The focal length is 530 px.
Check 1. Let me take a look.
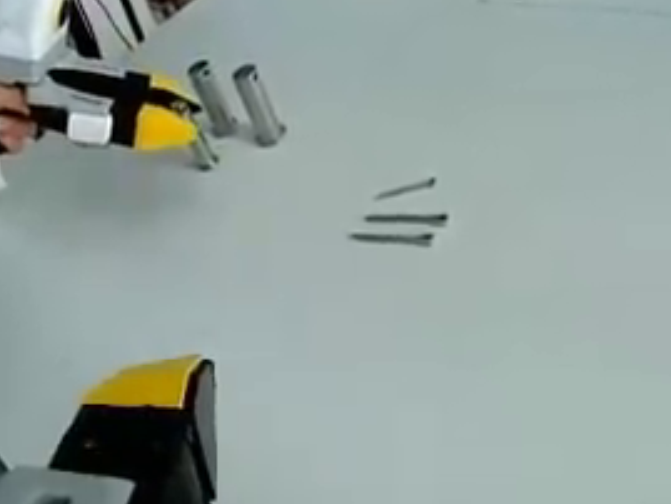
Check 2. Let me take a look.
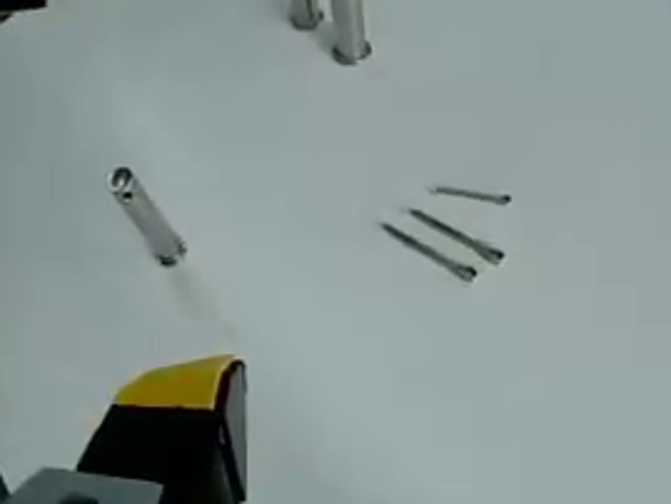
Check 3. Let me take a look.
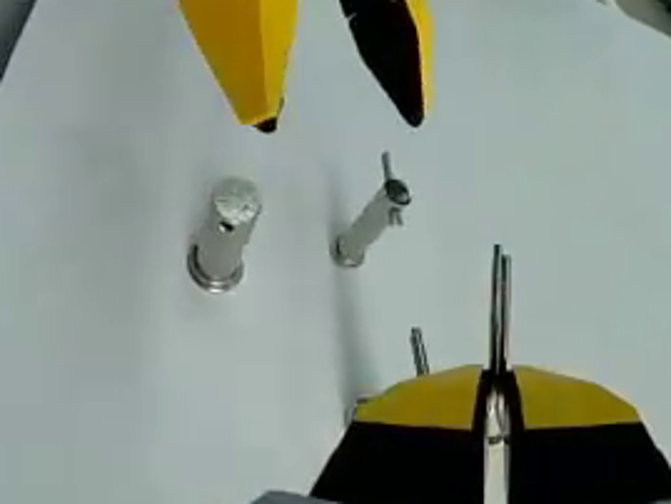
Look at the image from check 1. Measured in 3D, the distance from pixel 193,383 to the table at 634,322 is 232 mm.
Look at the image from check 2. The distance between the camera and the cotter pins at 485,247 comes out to 249 mm.
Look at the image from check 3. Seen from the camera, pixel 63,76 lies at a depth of 252 mm.
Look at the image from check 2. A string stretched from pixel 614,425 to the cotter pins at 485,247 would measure 105 mm.
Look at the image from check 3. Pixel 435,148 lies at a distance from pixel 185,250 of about 174 mm.
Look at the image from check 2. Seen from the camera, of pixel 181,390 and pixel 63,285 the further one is pixel 63,285.
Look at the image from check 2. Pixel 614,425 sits 197 mm from the camera.
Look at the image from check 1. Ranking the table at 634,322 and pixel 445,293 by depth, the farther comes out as pixel 445,293.
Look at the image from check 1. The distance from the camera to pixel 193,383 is 76 mm.
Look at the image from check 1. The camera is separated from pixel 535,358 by 244 mm.
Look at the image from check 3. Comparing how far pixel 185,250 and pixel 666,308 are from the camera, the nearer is pixel 185,250.
